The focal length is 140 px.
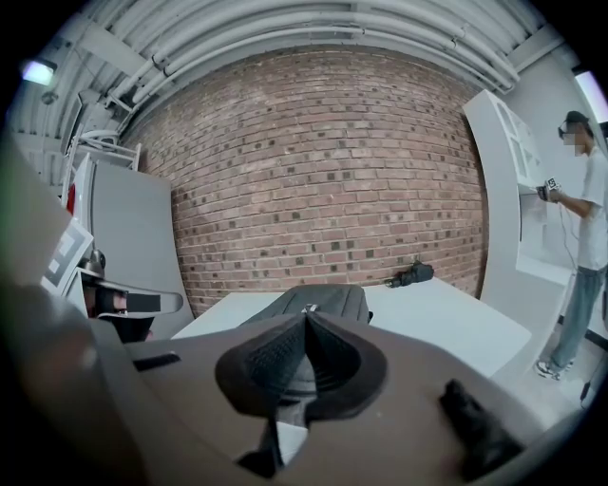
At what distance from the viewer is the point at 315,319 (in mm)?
95

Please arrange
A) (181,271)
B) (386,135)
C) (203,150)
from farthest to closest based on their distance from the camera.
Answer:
(181,271), (203,150), (386,135)

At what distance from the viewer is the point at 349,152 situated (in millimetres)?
659

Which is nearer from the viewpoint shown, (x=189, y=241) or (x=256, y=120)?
(x=256, y=120)

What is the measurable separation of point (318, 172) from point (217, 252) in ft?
2.418

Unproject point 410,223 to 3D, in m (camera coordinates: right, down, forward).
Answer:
(0.567, -0.110, 0.684)

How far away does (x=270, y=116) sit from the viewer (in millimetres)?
655

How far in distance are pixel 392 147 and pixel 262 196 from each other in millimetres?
765

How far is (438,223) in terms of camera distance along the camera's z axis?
66.9 centimetres

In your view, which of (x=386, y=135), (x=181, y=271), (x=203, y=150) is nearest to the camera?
(x=386, y=135)

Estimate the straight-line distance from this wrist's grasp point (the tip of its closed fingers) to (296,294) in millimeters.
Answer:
395

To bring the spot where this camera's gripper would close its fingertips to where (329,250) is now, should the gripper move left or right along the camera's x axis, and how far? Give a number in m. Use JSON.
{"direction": "right", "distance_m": 0.120}

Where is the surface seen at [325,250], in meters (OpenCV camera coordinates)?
(0.093, 0.034, 0.733)

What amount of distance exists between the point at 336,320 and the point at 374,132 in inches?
36.46

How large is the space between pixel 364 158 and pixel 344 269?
59.2cm

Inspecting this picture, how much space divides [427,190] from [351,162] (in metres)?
0.470

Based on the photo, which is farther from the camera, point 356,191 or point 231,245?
point 231,245

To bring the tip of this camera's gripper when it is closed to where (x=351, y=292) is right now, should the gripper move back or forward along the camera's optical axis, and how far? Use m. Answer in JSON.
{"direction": "forward", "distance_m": 0.314}

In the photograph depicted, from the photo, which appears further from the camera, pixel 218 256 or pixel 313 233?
pixel 218 256

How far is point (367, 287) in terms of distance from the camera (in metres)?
0.714

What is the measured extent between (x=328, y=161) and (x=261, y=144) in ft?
1.245

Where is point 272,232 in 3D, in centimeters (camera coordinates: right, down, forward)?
(-18.4, -6.0, 74.0)

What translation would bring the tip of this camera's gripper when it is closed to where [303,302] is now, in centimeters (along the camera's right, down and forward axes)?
(-0.4, 12.8, 31.6)

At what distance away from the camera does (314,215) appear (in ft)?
2.345

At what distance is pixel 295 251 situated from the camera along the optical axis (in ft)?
2.442

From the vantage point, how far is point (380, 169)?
2.163 feet

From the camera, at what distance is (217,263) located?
0.788 meters
